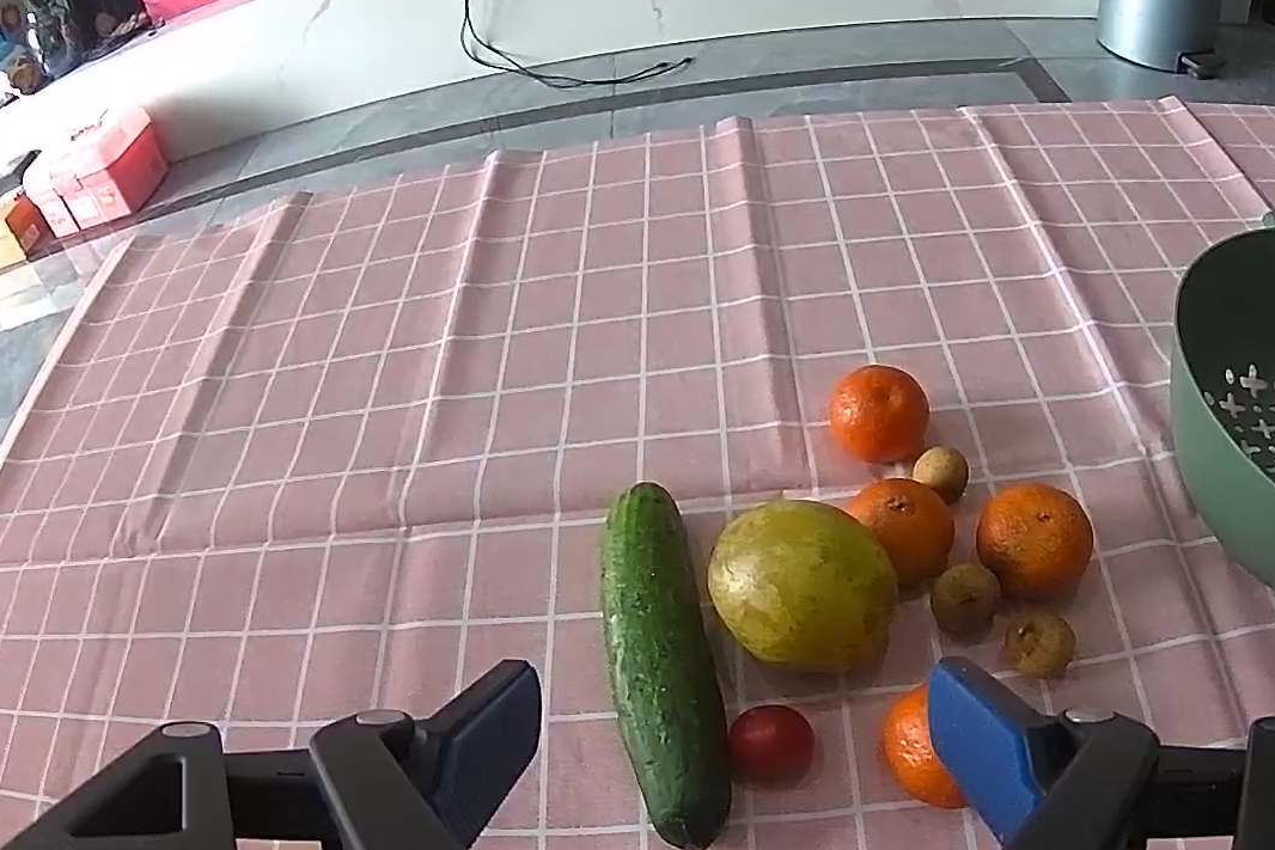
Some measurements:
[request] between the small tomato at (770, 744) and the counter at (370, 335) which is further from camera
a. the small tomato
b. the counter
[reply] b
[request] how wide the big yellow-green fruit at (803, 585) is?
a. 1.8 cm
b. 3.5 cm
c. 0.9 cm
d. 6.8 cm
[reply] d
[request] Distance between the big yellow-green fruit at (803, 585) and the counter at (370, 335) please
a. 33.3 cm
b. 15.3 cm
[reply] a
[request] Quick check: width of the small tomato at (770, 744)?
a. 3.0 cm
b. 5.2 cm
c. 9.0 cm
[reply] a
[request] Distance between the small tomato at (770, 744) and the cucumber at (663, 664) please
a. 3.0 cm
b. 4.7 cm
c. 7.3 cm
d. 11.4 cm
[reply] b
